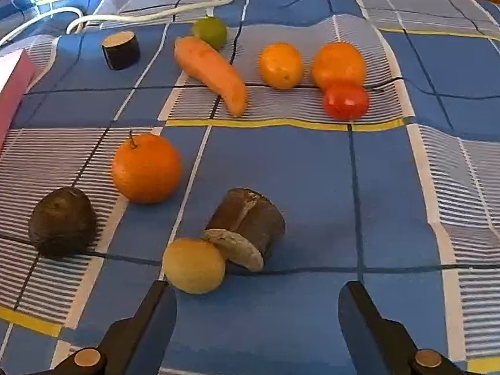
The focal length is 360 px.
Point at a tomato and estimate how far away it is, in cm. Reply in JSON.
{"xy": [345, 100], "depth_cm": 21.9}
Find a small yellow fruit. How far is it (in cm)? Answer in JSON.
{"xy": [194, 265], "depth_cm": 14.6}
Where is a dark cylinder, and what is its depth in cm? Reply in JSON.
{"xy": [121, 50], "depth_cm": 29.0}
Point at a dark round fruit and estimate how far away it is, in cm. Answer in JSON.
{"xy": [61, 221], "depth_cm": 16.4}
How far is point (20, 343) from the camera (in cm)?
13.8
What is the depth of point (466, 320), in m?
0.128
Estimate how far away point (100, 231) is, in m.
0.183
